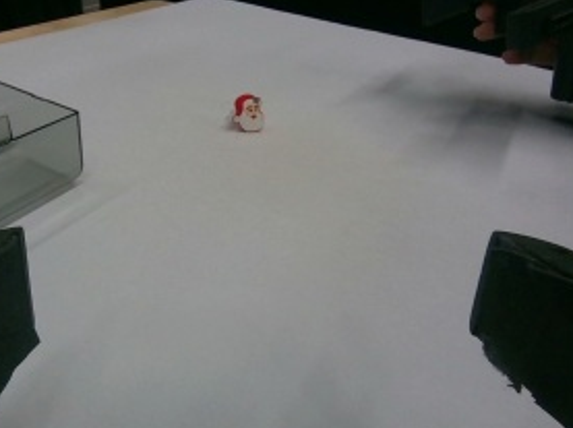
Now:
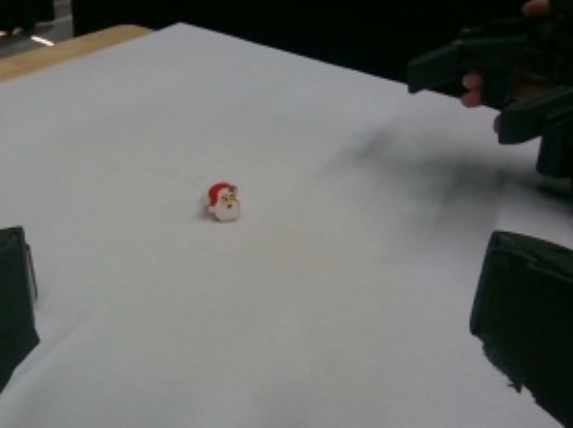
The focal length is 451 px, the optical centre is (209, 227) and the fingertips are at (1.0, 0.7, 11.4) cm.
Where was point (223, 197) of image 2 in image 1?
[247, 108]
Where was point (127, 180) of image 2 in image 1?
[159, 102]
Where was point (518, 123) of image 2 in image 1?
[524, 28]
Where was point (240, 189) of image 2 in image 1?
[264, 102]
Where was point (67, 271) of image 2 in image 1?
[107, 160]
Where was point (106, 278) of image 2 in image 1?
[141, 165]
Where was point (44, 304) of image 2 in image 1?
[87, 181]
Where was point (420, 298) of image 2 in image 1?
[434, 194]
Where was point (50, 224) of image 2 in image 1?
[92, 129]
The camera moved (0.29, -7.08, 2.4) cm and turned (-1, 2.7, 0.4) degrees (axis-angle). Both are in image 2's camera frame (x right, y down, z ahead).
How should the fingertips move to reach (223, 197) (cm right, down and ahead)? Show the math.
In image 1: (247, 108)
Lens distortion: small
With the camera's turn undone = (247, 108) rotated by (1, -2.7, -0.4) degrees = (225, 100)
Disparity in y = 100 − 197 = -97 px
Pixels from centre = 100 − 227 = -127 px
Depth = (focal length × move down − pixels from centre × move ahead) / disparity = (451 × (-7.08) − (-127) × 2.4) / (-97) = (-3193.08 − (-304.8)) / (-97) = -2888.28 / (-97) = 29.8 cm
Right of the camera = (x − centre x) × depth / focal length = (223 − 209) × 29.8 / 451 = 0.9 cm
Down from the camera = (y − centre y) × depth / focal length = (197 − 227) × 29.8 / 451 = -2.0 cm
Offset = (right, down, depth) − fingertips = (0.9, -2.0, 29.8) − (1.0, 0.7, 11.4) = (-0.1, -2.7, 18.4) cm
Between the fingers? no
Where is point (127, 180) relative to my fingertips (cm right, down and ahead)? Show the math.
In image 1: (159, 102)
Lens distortion: small
With the camera's turn undone = (159, 102) rotated by (1, -2.7, -0.4) degrees = (136, 93)
Disparity in y = 93 − 180 = -87 px
Pixels from centre = 93 − 227 = -134 px
Depth = (focal length × move down − pixels from centre × move ahead) / disparity = (451 × (-7.08) − (-134) × 2.4) / (-87) = (-3193.08 − (-321.6)) / (-87) = -2871.48 / (-87) = 33.0 cm
Right of the camera = (x − centre x) × depth / focal length = (127 − 209) × 33.0 / 451 = -6.0 cm
Down from the camera = (y − centre y) × depth / focal length = (180 − 227) × 33.0 / 451 = -3.4 cm
Offset = (right, down, depth) − fingertips = (-6.0, -3.4, 33.0) − (1.0, 0.7, 11.4) = (-7.0, -4.1, 21.6) cm
Between the fingers? no
